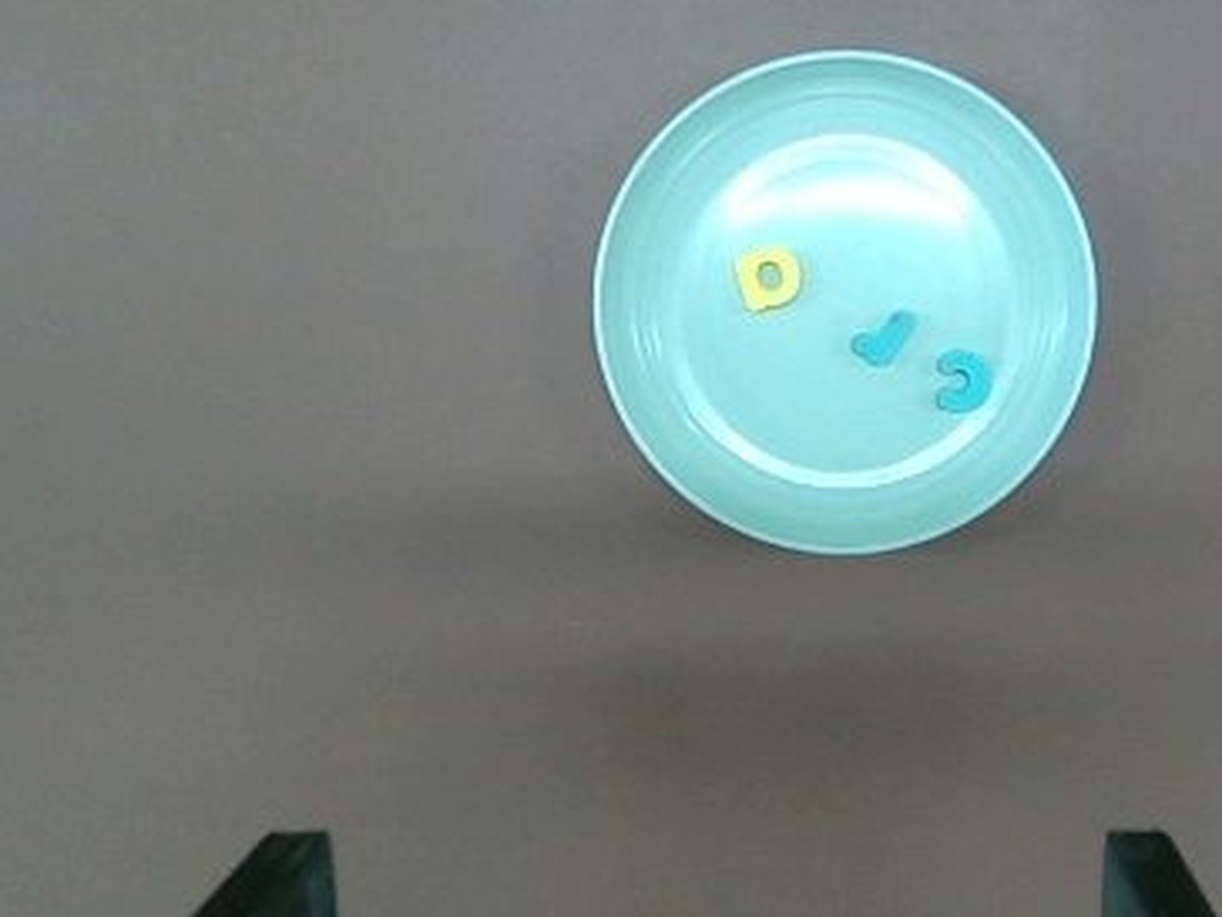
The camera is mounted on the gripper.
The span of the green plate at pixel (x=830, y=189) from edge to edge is 0.199 metres.
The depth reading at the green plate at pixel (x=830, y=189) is 0.527 metres.
